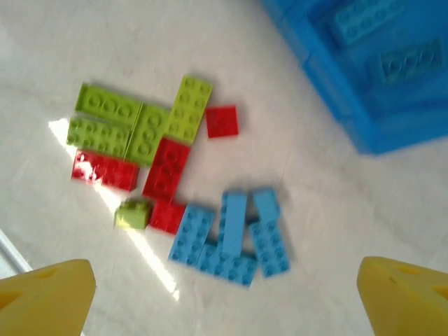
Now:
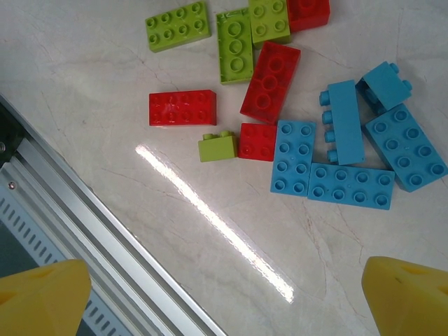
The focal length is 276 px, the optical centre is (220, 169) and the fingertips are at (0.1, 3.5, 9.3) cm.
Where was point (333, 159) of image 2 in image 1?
[219, 246]
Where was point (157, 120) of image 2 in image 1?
[79, 174]
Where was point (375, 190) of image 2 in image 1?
[243, 273]
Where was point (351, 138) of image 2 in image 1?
[234, 237]
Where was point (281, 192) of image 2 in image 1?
[176, 261]
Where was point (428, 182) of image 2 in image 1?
[277, 274]
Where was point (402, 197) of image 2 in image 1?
[259, 280]
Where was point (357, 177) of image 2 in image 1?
[233, 262]
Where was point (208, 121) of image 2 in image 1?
[128, 190]
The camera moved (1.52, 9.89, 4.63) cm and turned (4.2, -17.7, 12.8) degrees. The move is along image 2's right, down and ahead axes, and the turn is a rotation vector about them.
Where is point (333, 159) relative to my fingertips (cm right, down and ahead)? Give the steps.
Same point in image 1: (219, 246)
Lens distortion: small
With the camera's turn undone = (219, 246) rotated by (-4.2, 17.7, -12.8) degrees = (329, 262)
Shift in y = 262 − 159 = 103 px
Pixels from centre = 262 − 169 = 93 px
Depth = (focal length × move down − pixels from centre × move ahead) / shift = (276 × 9.89 − 93 × 4.63) / 103 = (2729.64 − 430.59) / 103 = 2299.05 / 103 = 22.3 cm
Right of the camera = (x − centre x) × depth / focal length = (333 − 220) × 22.3 / 276 = 9.1 cm
Down from the camera = (y − centre y) × depth / focal length = (159 − 169) × 22.3 / 276 = -0.8 cm
From the fingertips = (right, down, depth) − fingertips = (9.1, -0.8, 22.3) − (0.1, 3.5, 9.3) = (9.0, -4.3, 13.0) cm
If I closed now, would that point be between the fingertips? no
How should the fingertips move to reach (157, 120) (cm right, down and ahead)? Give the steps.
Same point in image 1: (79, 174)
Lens distortion: small
With the camera's turn undone = (79, 174) rotated by (-4.2, 17.7, -12.8) degrees = (179, 212)
Shift in y = 212 − 120 = 92 px
Pixels from centre = 212 − 169 = 43 px
Depth = (focal length × move down − pixels from centre × move ahead) / shift = (276 × 9.89 − 43 × 4.63) / 92 = (2729.64 − 199.09) / 92 = 2530.55 / 92 = 27.5 cm
Right of the camera = (x − centre x) × depth / focal length = (157 − 220) × 27.5 / 276 = -6.3 cm
Down from the camera = (y − centre y) × depth / focal length = (120 − 169) × 27.5 / 276 = -4.9 cm
From the fingertips = (right, down, depth) − fingertips = (-6.3, -4.9, 27.5) − (0.1, 3.5, 9.3) = (-6.4, -8.4, 18.2) cm
If I closed now, would that point be between the fingertips? no
